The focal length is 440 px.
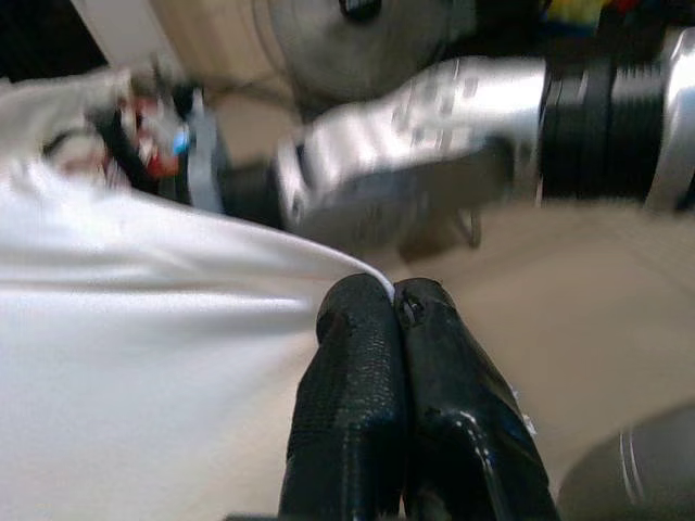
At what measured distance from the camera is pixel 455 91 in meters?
0.184

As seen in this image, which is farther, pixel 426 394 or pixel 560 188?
pixel 560 188

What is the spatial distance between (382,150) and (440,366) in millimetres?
134

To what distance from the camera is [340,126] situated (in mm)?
197

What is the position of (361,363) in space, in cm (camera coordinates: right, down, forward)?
(0.2, 1.4, 6.3)

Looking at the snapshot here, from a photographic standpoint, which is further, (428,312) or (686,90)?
(686,90)

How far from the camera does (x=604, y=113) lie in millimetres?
167

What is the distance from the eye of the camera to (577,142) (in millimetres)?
174

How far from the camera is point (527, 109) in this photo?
0.174 m

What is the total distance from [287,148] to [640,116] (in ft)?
0.474

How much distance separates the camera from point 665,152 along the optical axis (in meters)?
0.163

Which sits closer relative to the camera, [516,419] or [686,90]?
[516,419]

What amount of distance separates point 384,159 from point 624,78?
0.099m

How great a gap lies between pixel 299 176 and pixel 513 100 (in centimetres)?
9.3

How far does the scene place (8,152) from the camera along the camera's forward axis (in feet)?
1.823

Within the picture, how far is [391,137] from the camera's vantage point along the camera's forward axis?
0.187 meters

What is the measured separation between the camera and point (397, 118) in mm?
191

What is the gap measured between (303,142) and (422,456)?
0.538 ft

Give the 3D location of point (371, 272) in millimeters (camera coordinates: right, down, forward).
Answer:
(5, 2, 100)

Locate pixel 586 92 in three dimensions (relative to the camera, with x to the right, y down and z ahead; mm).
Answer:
(95, -68, 171)

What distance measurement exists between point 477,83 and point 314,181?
0.081 m
